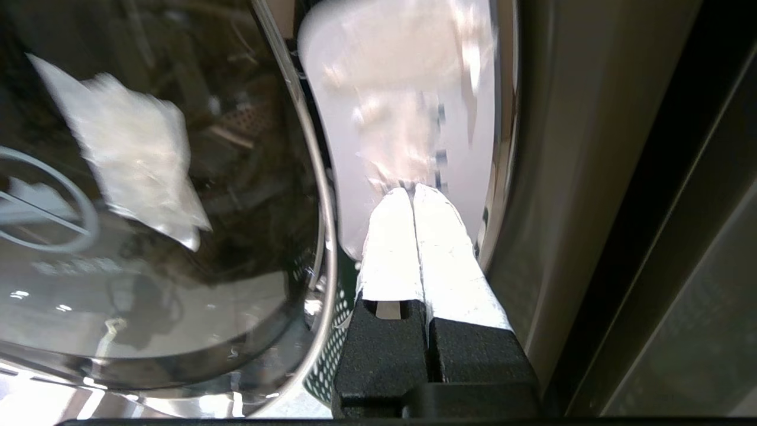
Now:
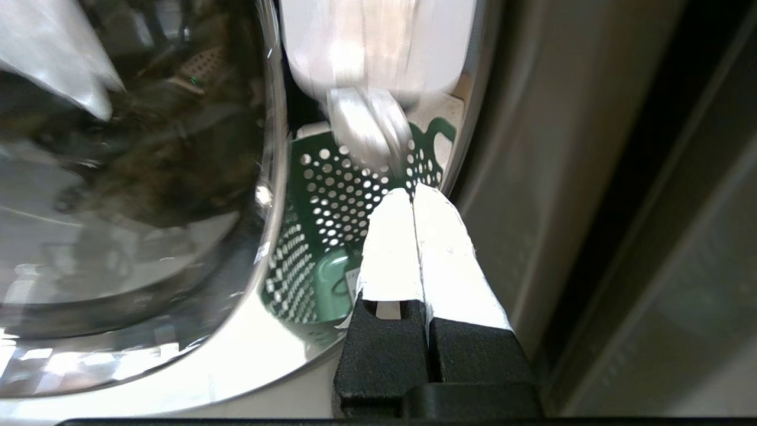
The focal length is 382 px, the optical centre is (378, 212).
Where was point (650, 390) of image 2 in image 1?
out of view
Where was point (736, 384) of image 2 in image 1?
out of view
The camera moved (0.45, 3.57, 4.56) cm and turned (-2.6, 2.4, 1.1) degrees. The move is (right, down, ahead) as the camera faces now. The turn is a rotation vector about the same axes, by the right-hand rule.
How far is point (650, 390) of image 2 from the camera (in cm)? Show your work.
Match in image 1: out of view, so can't triangulate
Depth by eye ≈ 26.3 cm
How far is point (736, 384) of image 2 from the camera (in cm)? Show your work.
Match in image 1: out of view, so can't triangulate
Depth by eye ≈ 22.7 cm
